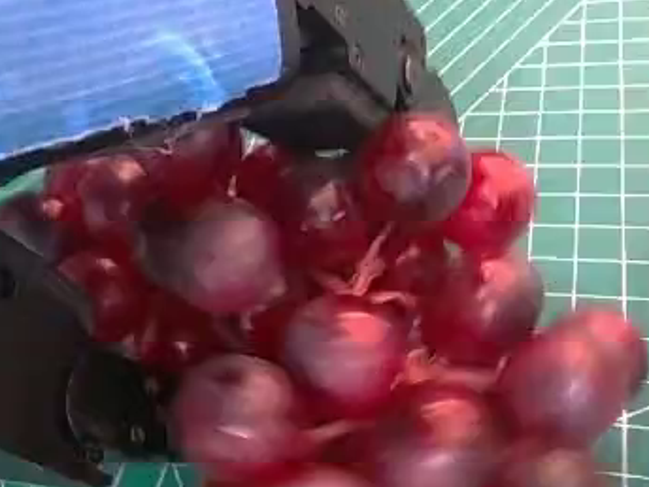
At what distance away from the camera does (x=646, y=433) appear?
0.445 feet

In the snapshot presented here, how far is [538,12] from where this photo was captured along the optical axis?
235mm

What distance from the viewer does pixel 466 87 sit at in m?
0.216

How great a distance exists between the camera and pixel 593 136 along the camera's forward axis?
0.631ft

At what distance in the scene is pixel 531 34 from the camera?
22.8 centimetres

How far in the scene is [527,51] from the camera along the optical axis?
22.2 centimetres

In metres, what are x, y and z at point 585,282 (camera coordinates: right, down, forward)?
(0.056, 0.008, 0.161)

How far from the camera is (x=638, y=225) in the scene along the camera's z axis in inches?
6.68

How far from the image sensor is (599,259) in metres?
0.165

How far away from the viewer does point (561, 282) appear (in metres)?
0.163

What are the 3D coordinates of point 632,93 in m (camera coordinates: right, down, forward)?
(0.081, -0.039, 0.200)
